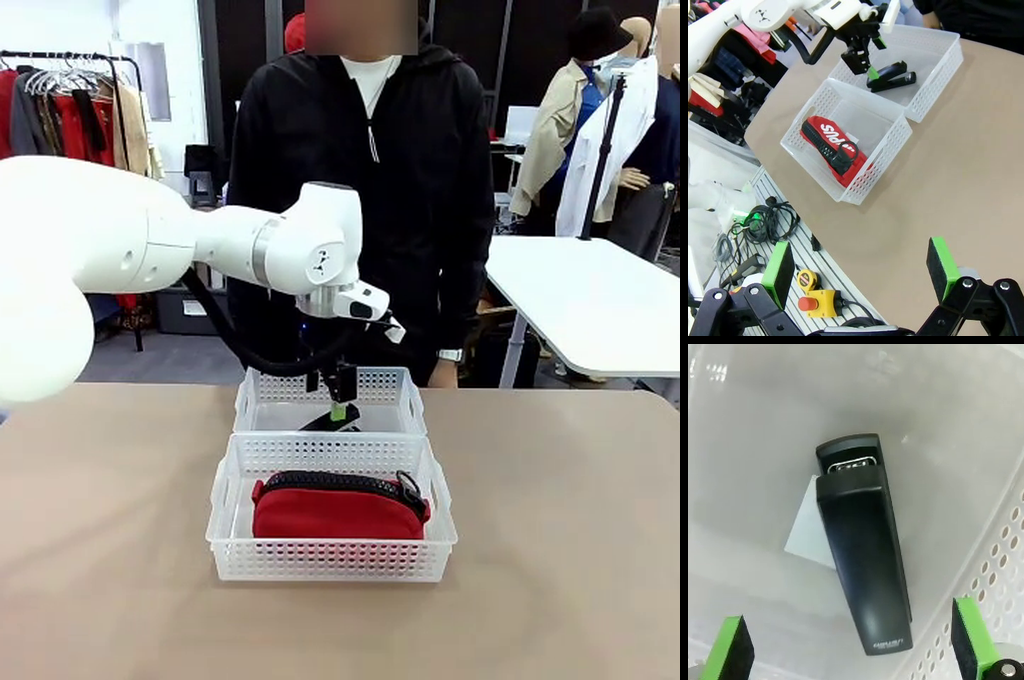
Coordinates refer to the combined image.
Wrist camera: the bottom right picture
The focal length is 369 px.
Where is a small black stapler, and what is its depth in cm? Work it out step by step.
Pixel: (863, 551)
Edge pixels: (831, 552), (898, 539)
Apparent size = sqrt((898 - 831)^2 + (552 - 539)^2) = 68 px
Physical size ≈ 2.9 cm
Distance = focal length * physical size / apparent size = 369 * 2.9 / 68 = 15.7 cm
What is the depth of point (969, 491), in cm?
19.3
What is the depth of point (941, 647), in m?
0.21
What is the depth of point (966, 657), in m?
0.11
